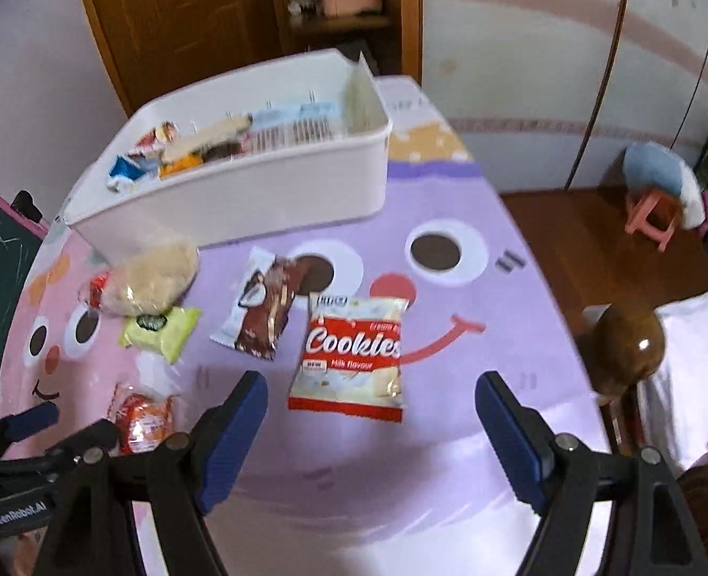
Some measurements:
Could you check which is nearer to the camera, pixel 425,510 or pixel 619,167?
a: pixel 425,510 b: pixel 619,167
a

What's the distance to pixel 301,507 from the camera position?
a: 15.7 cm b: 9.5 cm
a

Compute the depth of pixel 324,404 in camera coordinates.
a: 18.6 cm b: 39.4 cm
a

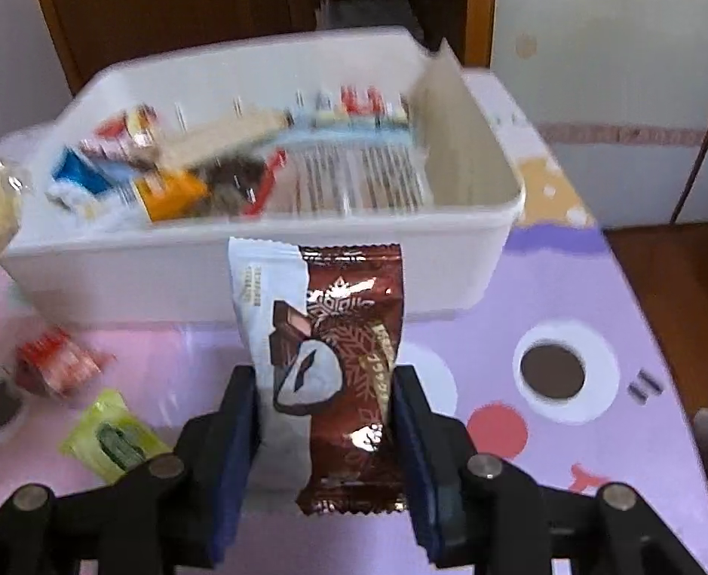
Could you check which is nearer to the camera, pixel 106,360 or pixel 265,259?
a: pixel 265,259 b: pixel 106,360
a

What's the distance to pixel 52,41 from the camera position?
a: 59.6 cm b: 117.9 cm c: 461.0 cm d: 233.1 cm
b

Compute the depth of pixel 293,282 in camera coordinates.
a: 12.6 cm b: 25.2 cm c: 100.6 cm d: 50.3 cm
a

